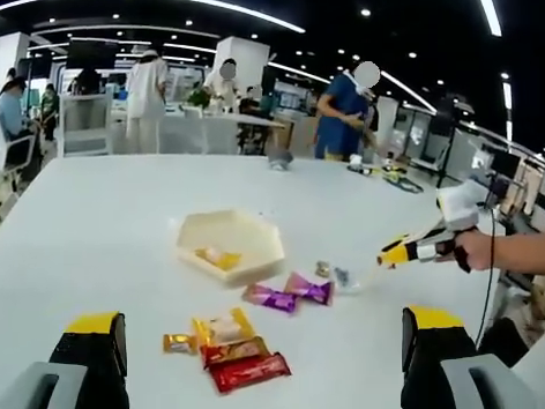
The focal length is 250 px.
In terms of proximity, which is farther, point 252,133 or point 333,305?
point 252,133

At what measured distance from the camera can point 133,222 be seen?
47.6 cm

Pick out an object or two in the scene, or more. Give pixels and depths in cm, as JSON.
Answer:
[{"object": "white table", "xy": [91, 248], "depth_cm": 36.0}, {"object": "cream hexagonal tray", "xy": [231, 231], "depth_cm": 52.1}]

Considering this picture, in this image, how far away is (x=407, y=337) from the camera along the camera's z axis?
0.285 ft

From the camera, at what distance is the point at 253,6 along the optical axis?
3201 mm

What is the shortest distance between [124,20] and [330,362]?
6.161m

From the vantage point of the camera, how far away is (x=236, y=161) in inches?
42.05

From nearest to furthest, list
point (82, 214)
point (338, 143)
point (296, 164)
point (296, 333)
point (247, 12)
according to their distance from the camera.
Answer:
point (296, 333)
point (82, 214)
point (296, 164)
point (338, 143)
point (247, 12)

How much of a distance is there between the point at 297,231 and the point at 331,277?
0.172m

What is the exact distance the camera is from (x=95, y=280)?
301mm

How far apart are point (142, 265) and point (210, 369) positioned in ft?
0.733

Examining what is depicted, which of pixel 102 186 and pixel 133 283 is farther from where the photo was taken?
pixel 102 186

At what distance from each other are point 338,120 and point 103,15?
17.282ft

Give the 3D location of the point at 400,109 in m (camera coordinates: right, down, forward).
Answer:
(3.376, -2.456, 5.442)

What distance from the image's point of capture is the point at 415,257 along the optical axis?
0.343 meters

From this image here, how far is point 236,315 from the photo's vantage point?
1.018 feet

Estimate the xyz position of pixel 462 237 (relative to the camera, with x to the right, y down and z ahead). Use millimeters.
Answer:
(309, 55, 306)

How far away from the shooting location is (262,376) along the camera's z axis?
23.3 cm
